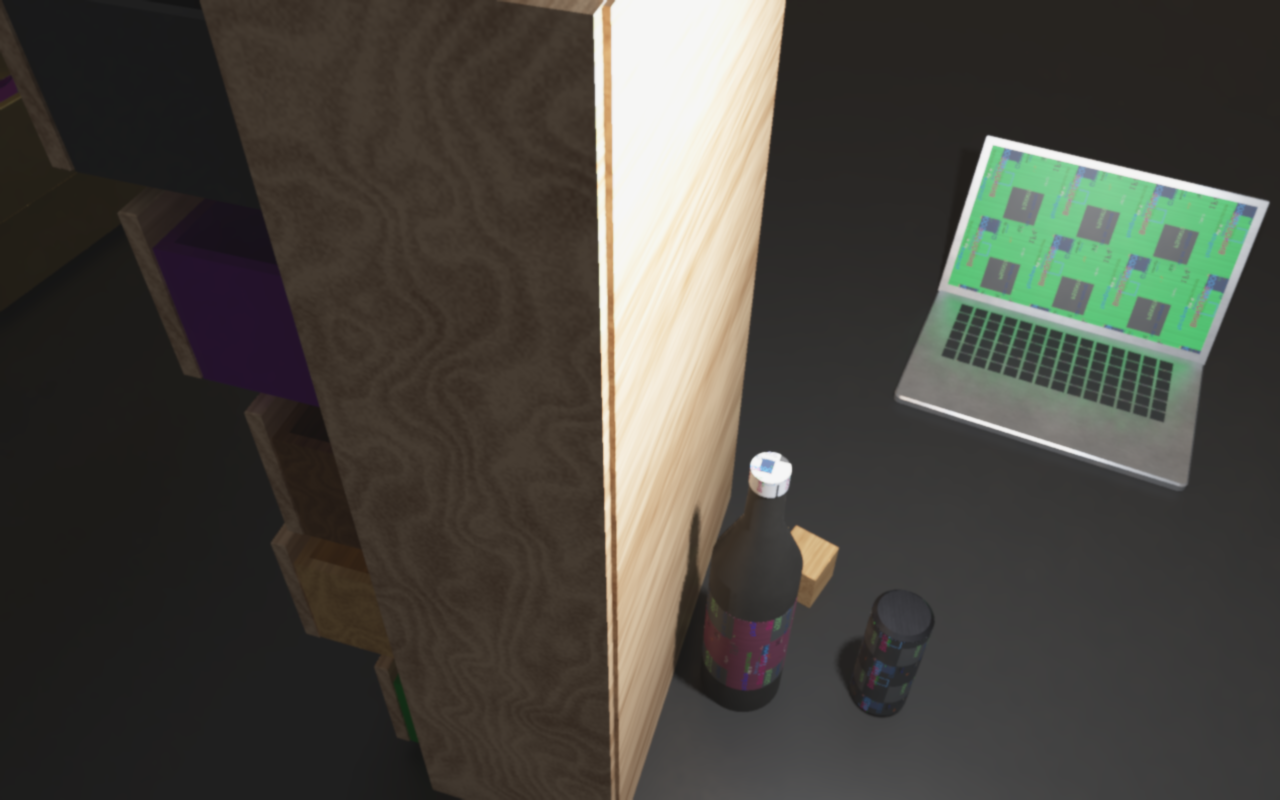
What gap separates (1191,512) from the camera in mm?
1146

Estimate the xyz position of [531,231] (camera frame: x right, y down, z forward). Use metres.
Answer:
(-0.046, -0.072, 0.447)

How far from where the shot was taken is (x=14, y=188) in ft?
4.117

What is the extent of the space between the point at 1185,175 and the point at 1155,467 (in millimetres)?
662

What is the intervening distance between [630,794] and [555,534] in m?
0.399

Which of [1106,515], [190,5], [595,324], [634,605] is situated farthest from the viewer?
[1106,515]

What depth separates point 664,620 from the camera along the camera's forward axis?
862 mm

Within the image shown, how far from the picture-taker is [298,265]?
0.505 m

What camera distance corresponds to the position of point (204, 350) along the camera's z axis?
2.050 ft

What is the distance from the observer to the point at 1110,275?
1316 mm

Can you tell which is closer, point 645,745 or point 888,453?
point 645,745

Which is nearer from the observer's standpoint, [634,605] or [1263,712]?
[634,605]

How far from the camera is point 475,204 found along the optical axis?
44.6cm

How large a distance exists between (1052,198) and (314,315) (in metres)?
1.072

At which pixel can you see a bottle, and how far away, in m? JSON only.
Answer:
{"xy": [752, 595], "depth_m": 0.842}

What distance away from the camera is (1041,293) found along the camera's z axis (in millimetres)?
1349

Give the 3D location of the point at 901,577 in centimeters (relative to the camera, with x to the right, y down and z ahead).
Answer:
(27.0, 18.3, 108.2)

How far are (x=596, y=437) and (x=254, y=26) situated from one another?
23.9 centimetres
